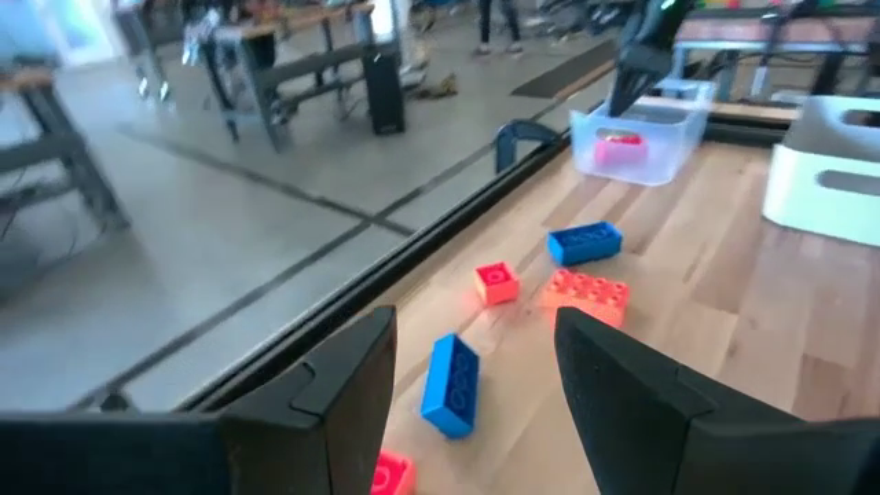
> If this photo were rotated 90 degrees counterclockwise, would the orange block at (x=586, y=290) end up above or below the blue block at (x=450, y=382)?
above
> If you spun the picture half a turn, which of the blue block at (x=450, y=382) or the small red block at (x=497, y=282) would sit lower in the frame?
the small red block
> Sweeping the orange block at (x=586, y=290) away from the blue block at (x=450, y=382) means moving it which way in the image, right or left?
right
